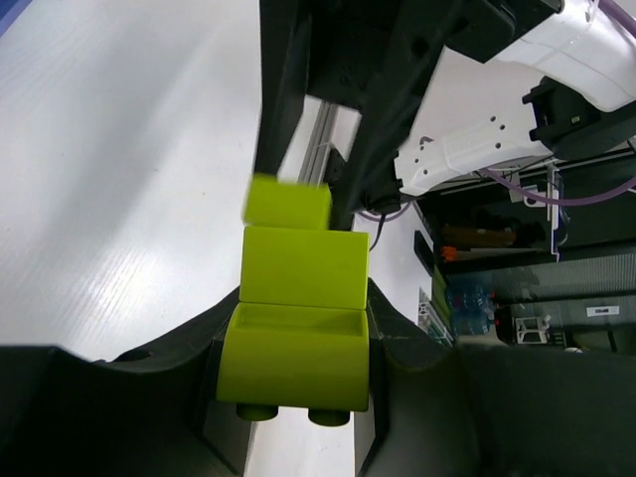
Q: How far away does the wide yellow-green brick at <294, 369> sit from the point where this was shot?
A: 8.1 cm
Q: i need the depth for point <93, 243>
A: 32.1 cm
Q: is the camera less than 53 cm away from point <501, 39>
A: Yes
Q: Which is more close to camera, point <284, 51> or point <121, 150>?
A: Point <284, 51>
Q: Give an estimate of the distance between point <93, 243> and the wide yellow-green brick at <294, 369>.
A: 30.2 cm
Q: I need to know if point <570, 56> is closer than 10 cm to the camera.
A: No
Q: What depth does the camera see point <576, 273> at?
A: 420.7 cm
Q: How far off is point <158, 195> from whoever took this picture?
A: 38.4 cm
